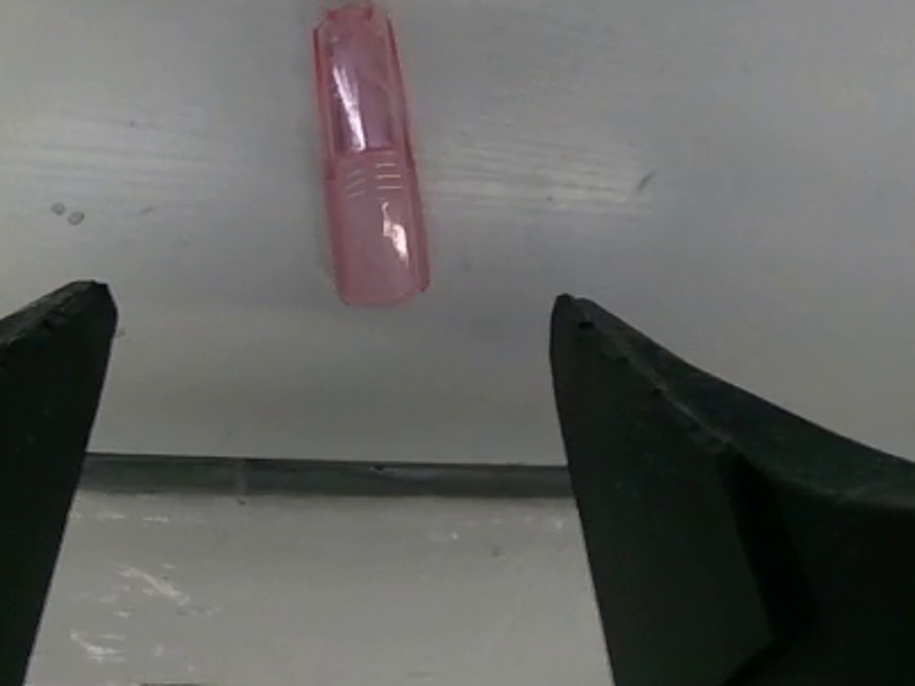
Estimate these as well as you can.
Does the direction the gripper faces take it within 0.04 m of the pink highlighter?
No.
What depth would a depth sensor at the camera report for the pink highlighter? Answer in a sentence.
The pink highlighter sits 0.24 m from the camera.
